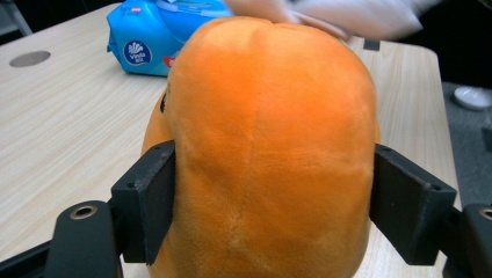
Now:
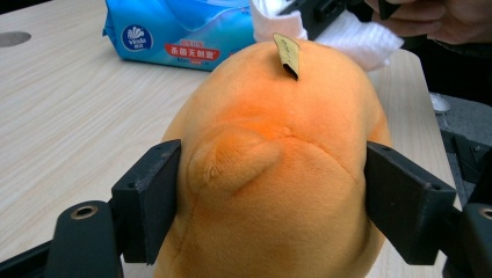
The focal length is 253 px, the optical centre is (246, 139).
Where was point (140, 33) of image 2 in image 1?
[140, 47]
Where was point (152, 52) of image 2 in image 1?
[152, 65]
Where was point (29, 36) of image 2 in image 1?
[49, 54]
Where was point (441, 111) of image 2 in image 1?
[483, 107]
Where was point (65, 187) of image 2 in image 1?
[60, 199]
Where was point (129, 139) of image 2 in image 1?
[123, 152]
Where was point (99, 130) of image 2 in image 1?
[97, 143]
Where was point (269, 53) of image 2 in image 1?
moved
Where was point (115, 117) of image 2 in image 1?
[113, 131]
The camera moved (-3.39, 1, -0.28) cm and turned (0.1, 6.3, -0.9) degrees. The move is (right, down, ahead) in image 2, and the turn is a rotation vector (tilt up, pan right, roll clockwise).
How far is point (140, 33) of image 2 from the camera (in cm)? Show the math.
Same point in image 1: (140, 47)
Lens distortion: small
With the camera's turn undone = (140, 47) rotated by (-0.1, -6.3, 0.9) degrees = (107, 41)
Disparity in x = 107 − 140 = -33 px
Pixels from centre = 107 − 246 = -139 px
Depth = (focal length × move right − pixels from centre × move ahead) ÷ disparity = (253 × (-3.39) − (-139) × (-0.28)) ÷ (-33) = (-857.67 − 38.92) ÷ (-33) = -896.59 ÷ (-33) = 27.2 cm
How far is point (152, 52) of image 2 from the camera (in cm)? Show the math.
Same point in image 1: (152, 65)
Lens distortion: small
With the camera's turn undone = (152, 65) rotated by (-0.1, -6.3, 0.9) degrees = (120, 60)
Disparity in x = 120 − 152 = -32 px
Pixels from centre = 120 − 246 = -126 px
Depth = (focal length × move right − pixels from centre × move ahead) ÷ disparity = (253 × (-3.39) − (-126) × (-0.28)) ÷ (-32) = (-857.67 − 35.28) ÷ (-32) = -892.95 ÷ (-32) = 27.9 cm
